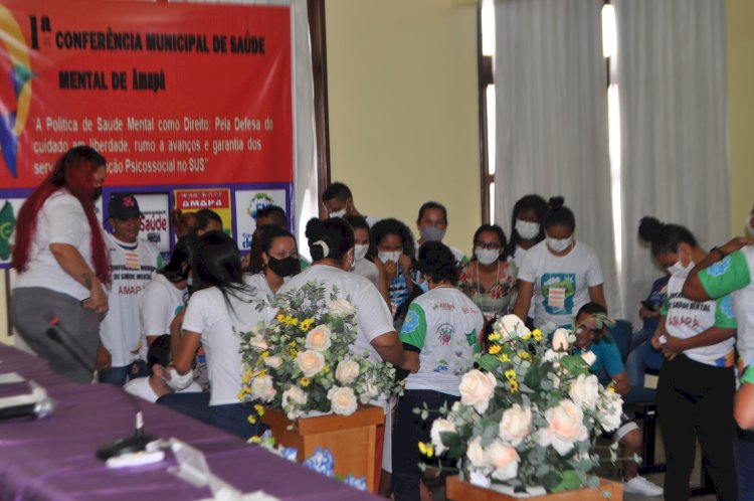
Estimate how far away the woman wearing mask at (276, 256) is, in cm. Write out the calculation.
Opposite edges: (269, 225), (269, 297)
Physical size across the view ≈ 32.1 cm
Size in the image = 297 - 225 = 72 px
Focal length ≈ 1000 px
Depth = focal length · physical size / size in the image = 1000 · 32.1 / 72 = 445.8 cm
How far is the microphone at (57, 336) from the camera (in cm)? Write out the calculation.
Opposite edges: (54, 317), (130, 453)
Physical size across the view ≈ 31.5 cm
Size in the image = √((130 - 54)² + (453 - 317)²) = 156 px
Depth = focal length · physical size / size in the image = 1000 · 31.5 / 156 = 201.9 cm
